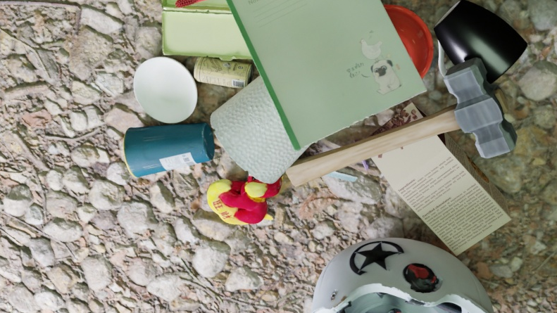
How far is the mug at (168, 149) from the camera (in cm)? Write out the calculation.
Edge pixels: (123, 152), (214, 144)
Physical size across the view ≈ 13.8 cm
Size in the image = √((214 - 123)² + (152 - 144)²) = 91 px
Focal length ≈ 650 px
Depth = focal length · physical size / size in the image = 650 · 13.8 / 91 = 98.6 cm
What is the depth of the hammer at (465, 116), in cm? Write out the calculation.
Edge pixels: (282, 189), (504, 100)
Physical size across the view ≈ 32.1 cm
Size in the image = √((504 - 282)² + (189 - 100)²) = 239 px
Depth = focal length · physical size / size in the image = 650 · 32.1 / 239 = 87.3 cm
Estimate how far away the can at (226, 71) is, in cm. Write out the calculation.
Edge pixels: (193, 68), (250, 76)
Physical size across the view ≈ 8.2 cm
Size in the image = √((250 - 193)² + (76 - 68)²) = 58 px
Depth = focal length · physical size / size in the image = 650 · 8.2 / 58 = 91.9 cm
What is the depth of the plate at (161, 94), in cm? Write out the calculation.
Edge pixels: (165, 57), (165, 123)
Physical size across the view ≈ 10.0 cm
Size in the image = 123 - 57 = 66 px
Depth = focal length · physical size / size in the image = 650 · 10.0 / 66 = 98.5 cm
